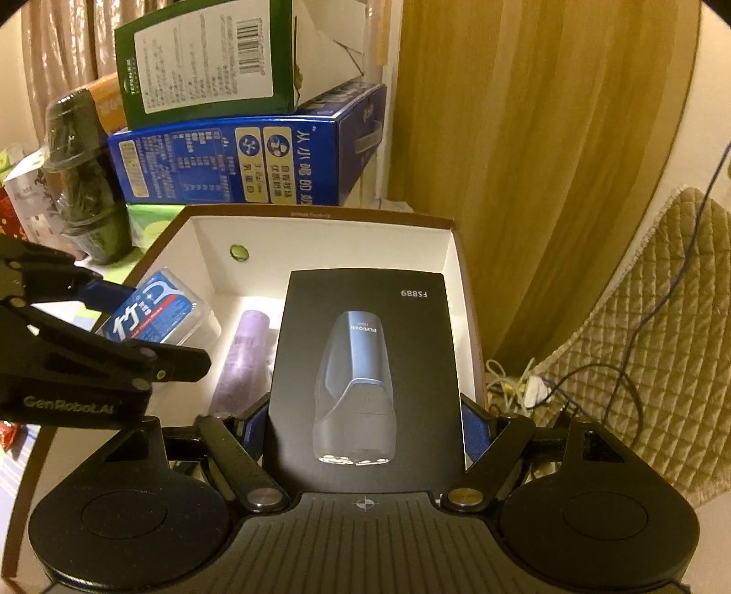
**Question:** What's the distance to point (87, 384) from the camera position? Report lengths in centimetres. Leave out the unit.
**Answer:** 8.3

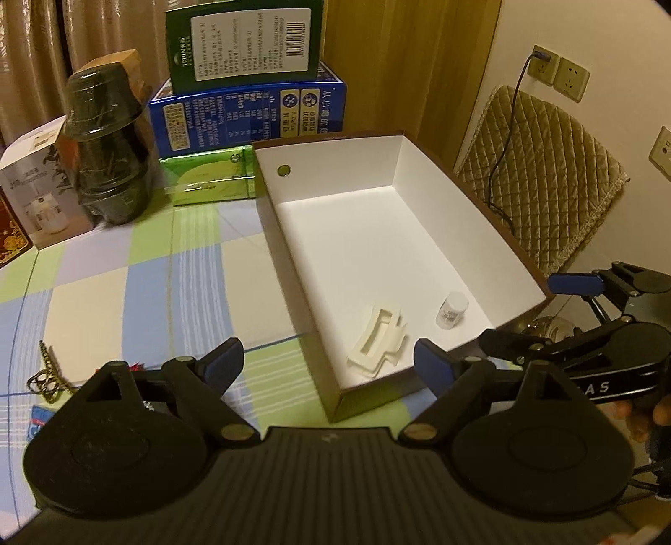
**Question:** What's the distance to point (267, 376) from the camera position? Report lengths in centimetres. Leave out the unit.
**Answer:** 31.7

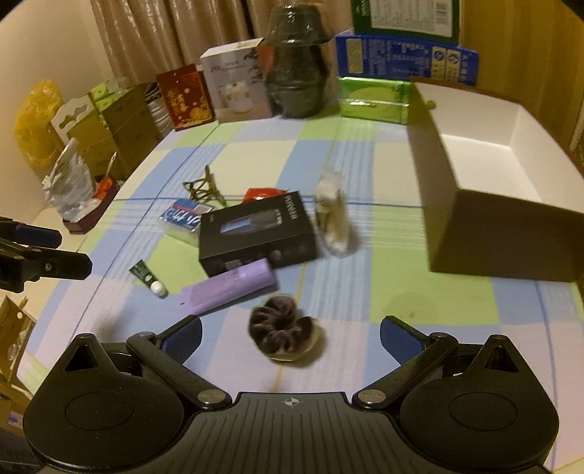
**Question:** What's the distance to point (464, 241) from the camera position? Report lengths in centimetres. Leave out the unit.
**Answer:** 22.9

